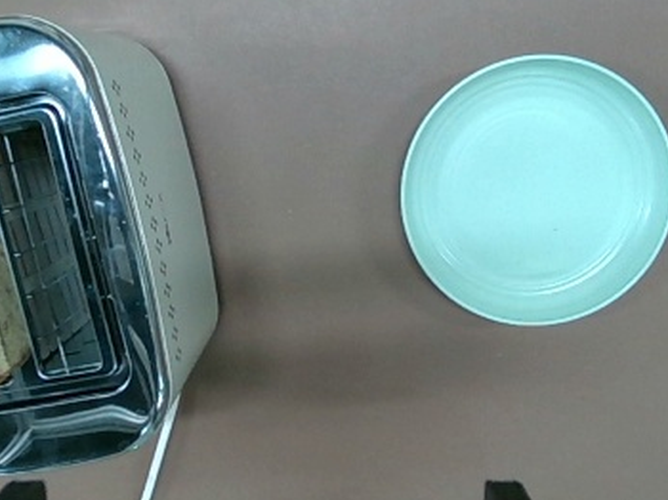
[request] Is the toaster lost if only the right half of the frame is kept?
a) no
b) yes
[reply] b
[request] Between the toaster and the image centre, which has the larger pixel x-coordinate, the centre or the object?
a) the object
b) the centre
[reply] b
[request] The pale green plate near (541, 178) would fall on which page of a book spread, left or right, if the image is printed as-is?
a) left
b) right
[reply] b
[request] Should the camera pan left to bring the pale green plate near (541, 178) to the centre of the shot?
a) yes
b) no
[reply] b
